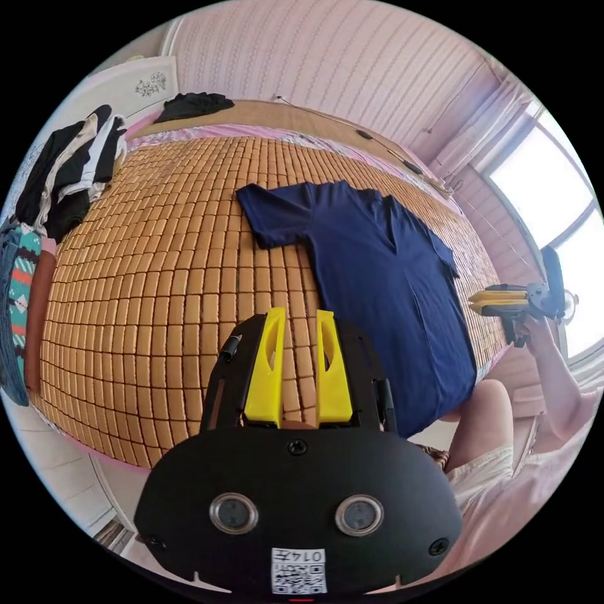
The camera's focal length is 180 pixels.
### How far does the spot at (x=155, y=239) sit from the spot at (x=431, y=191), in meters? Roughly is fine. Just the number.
1.35

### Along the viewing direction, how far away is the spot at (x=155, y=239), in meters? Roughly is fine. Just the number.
0.23

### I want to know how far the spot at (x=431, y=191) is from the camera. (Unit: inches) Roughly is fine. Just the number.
31

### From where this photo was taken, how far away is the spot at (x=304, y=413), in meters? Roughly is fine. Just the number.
0.21

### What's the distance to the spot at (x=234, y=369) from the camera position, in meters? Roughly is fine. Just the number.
0.08

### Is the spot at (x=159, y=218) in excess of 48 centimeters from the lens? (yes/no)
No

